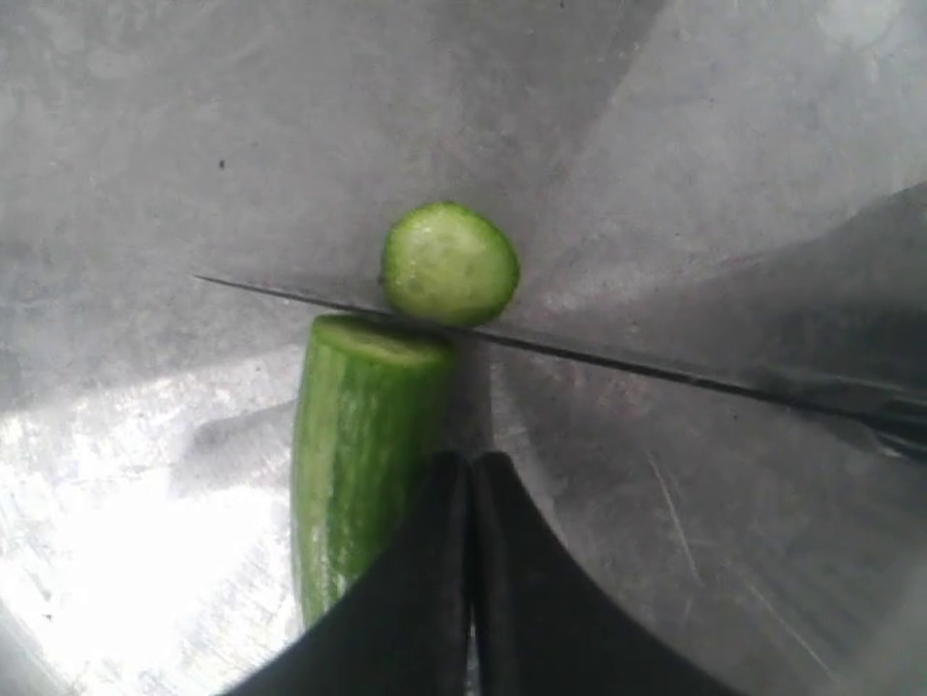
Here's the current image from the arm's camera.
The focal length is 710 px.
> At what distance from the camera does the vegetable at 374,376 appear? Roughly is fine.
0.11 metres
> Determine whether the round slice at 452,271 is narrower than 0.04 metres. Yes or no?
yes
